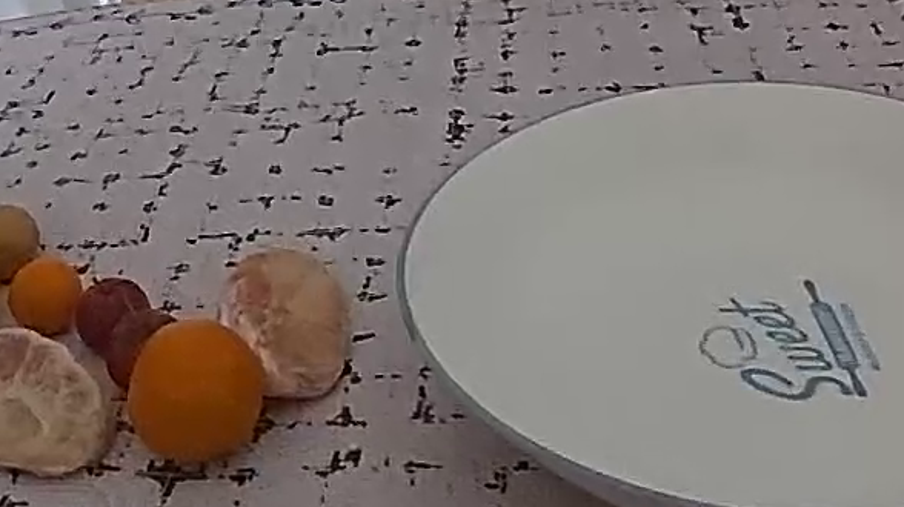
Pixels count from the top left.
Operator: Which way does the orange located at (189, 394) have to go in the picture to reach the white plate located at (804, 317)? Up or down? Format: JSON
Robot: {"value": "up"}
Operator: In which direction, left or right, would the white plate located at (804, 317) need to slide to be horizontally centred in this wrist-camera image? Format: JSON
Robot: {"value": "left"}
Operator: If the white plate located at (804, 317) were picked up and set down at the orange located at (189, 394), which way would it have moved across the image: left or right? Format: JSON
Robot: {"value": "left"}
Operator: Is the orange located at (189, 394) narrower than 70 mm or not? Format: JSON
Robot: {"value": true}
